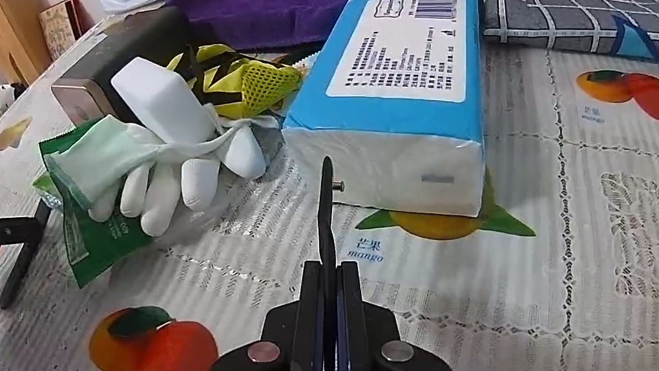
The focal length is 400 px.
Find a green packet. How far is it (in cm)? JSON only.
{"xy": [96, 246], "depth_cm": 19.7}
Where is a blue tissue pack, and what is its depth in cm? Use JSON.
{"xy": [387, 101], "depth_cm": 17.2}
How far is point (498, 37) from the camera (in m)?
0.272
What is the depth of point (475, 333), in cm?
15.0
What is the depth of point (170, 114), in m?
0.222
